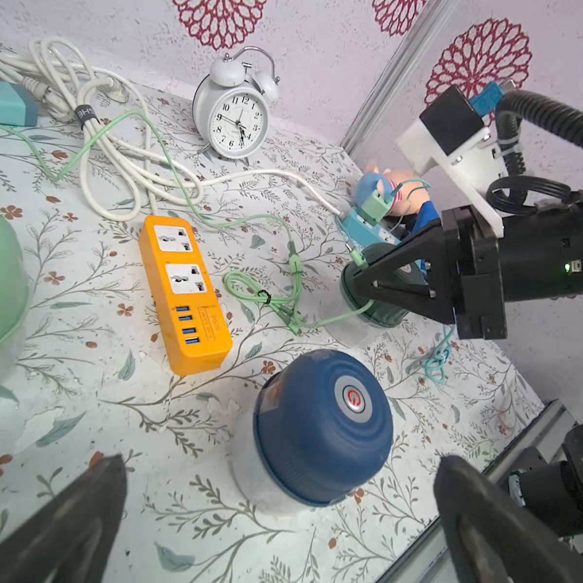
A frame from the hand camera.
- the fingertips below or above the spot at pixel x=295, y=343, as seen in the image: below
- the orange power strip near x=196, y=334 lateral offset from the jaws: left by 7.7 cm
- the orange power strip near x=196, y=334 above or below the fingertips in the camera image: above
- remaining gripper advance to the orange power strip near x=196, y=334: 16.6 cm
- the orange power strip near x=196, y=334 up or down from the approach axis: down
